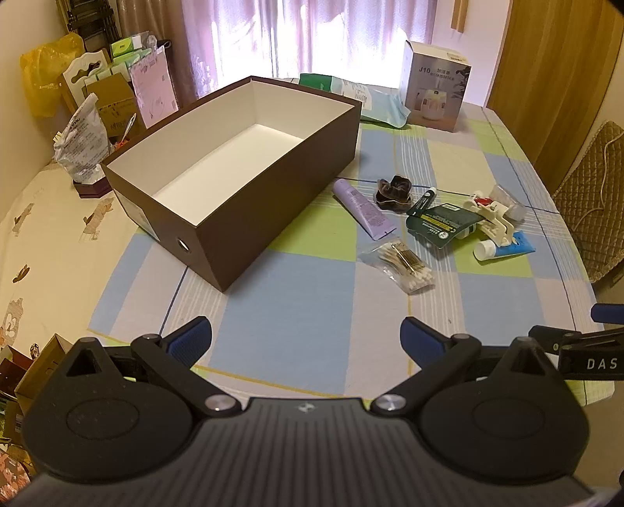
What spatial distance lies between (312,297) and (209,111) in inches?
15.10

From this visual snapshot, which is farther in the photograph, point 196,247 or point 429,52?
point 429,52

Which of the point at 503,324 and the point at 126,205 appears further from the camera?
the point at 126,205

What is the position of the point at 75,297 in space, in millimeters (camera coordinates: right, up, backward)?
(-666, -140, -638)

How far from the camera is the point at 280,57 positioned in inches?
55.65

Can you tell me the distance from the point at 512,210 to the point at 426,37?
1.369m

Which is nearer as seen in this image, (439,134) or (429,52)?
(429,52)

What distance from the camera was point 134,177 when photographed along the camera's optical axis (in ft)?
1.321

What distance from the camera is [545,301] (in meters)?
0.328

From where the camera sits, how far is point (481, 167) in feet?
1.719

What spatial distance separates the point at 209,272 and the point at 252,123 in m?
0.401

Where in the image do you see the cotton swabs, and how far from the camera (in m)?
(402, 261), 0.345 m

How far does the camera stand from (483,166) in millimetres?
526

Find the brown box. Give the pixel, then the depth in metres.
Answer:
[281, 187], 0.349 metres

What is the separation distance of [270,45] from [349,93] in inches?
44.85

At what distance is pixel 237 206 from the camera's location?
29.2cm

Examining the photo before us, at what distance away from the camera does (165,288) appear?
34.8cm

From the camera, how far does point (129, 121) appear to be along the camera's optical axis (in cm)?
98.1

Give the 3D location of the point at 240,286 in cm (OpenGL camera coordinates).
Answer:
(-8.2, -4.7, -35.4)
